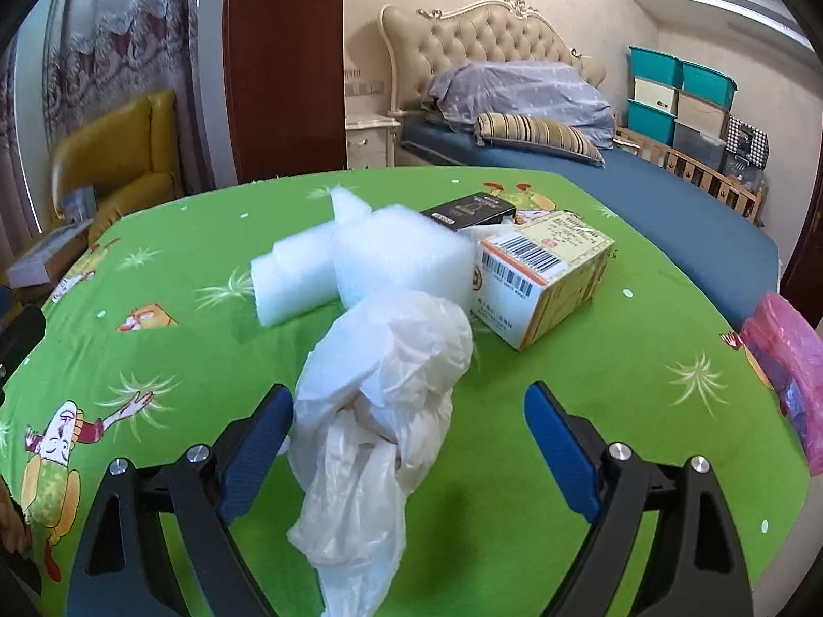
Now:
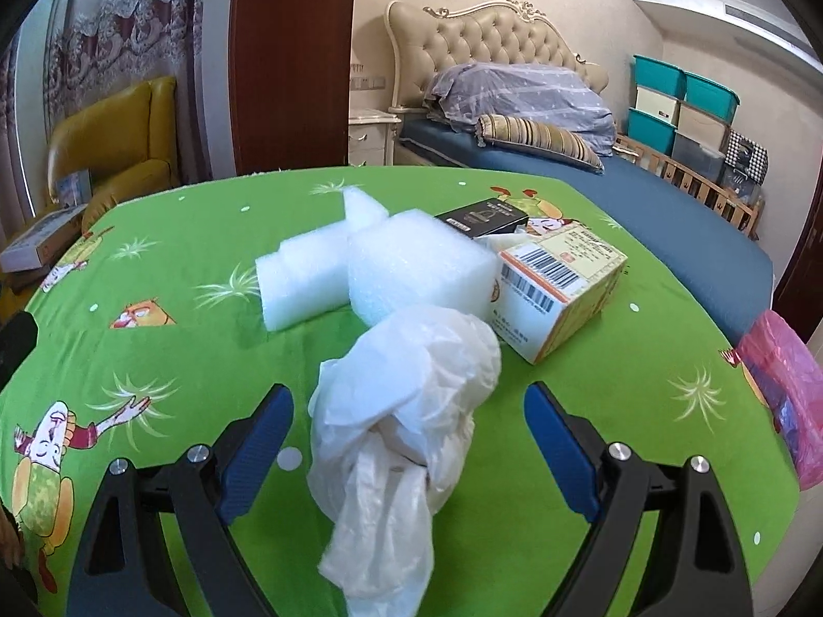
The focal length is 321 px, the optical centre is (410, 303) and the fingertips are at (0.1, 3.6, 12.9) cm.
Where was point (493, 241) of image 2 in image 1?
[477, 232]
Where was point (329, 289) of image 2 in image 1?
[319, 285]
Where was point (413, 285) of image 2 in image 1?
[392, 274]
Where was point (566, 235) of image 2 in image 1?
[549, 222]
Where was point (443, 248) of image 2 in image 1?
[422, 239]
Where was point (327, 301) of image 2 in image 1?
[318, 296]
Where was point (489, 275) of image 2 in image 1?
[467, 262]
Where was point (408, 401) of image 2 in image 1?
[369, 374]
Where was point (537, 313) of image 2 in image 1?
[518, 298]
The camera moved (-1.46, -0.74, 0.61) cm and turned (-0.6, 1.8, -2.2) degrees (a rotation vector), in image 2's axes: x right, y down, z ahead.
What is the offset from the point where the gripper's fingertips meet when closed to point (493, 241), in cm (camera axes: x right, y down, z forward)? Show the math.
Match in image 1: (477, 232)
Lens distortion: small
With the camera's turn undone = (477, 232) rotated by (0.6, -1.8, 2.2) degrees = (469, 231)
Shift in x = 469 - 493 = -24 px
Pixels from centre = 469 - 410 = 59 px
Depth = (focal length * move right - pixels from centre * move ahead) / shift = (321 * (-1.46) - 59 * 0.61) / (-24) = (-468.66 - 35.99) / (-24) = -504.65 / (-24) = 21.0 cm
Right of the camera: about 5.7 cm
Down from the camera: about -4.2 cm
Offset = (right, down, depth) - fingertips = (5.7, -4.2, 21.0) - (0.1, 3.6, 12.9) = (5.6, -7.8, 8.1) cm
Between the fingers? no
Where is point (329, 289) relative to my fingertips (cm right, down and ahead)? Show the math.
Match in image 1: (319, 285)
Lens distortion: too large to triangulate
Depth: about 18.7 cm
Right of the camera = (x - centre x) * depth / focal length = (329 - 410) * 18.7 / 321 = -4.7 cm
Down from the camera = (y - centre y) * depth / focal length = (289 - 303) * 18.7 / 321 = -0.8 cm
Offset = (right, down, depth) - fingertips = (-4.7, -0.8, 18.7) - (0.1, 3.6, 12.9) = (-4.8, -4.4, 5.8) cm
Between the fingers? no
